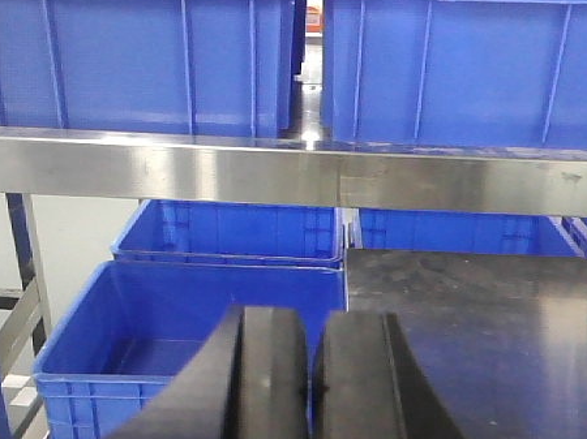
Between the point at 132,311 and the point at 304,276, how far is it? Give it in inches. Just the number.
12.4
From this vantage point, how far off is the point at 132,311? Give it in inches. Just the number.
45.6
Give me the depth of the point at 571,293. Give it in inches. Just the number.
23.4
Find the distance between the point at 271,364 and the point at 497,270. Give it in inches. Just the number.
22.3
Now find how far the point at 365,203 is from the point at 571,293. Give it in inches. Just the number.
8.1
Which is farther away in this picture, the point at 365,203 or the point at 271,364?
point at 365,203
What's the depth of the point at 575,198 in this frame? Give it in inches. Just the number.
24.9
